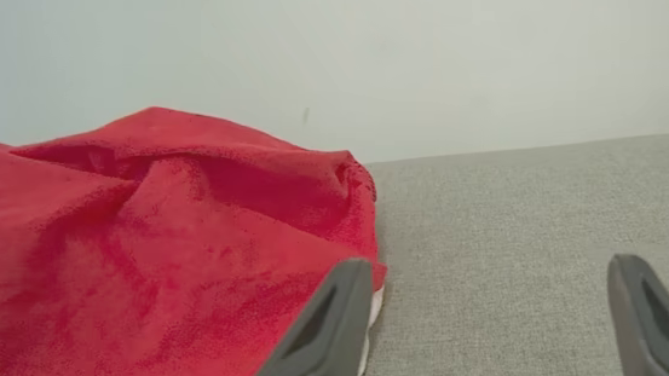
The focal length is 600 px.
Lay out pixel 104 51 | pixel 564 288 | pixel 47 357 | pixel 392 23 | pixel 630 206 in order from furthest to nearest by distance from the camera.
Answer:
1. pixel 104 51
2. pixel 392 23
3. pixel 630 206
4. pixel 564 288
5. pixel 47 357

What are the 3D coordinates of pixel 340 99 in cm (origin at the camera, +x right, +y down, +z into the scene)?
(1.0, -9.3, 67.3)

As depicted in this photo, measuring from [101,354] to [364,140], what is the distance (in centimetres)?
46.1

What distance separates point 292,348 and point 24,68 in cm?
70.7

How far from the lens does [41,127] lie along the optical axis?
739mm

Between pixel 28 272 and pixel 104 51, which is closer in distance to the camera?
pixel 28 272

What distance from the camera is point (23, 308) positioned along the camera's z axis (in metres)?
0.257

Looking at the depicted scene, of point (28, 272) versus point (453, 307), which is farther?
point (453, 307)

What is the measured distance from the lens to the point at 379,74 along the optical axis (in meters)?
0.656

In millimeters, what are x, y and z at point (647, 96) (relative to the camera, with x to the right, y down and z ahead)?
(337, -107, 606)

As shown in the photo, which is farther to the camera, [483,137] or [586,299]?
[483,137]

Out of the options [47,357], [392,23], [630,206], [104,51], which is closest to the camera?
[47,357]

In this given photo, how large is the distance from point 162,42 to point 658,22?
506 mm

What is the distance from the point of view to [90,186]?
277 millimetres

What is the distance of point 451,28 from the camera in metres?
0.623

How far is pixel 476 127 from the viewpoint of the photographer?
656mm

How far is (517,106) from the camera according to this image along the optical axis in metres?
0.639

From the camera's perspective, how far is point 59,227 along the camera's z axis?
263 mm

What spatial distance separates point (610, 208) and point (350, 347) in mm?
301

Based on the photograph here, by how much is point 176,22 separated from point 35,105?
18.0 cm

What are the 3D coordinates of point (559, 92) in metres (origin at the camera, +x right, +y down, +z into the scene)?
(0.240, -0.107, 0.624)

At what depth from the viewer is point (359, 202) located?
1.053ft

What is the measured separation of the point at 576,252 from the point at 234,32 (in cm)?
46.2
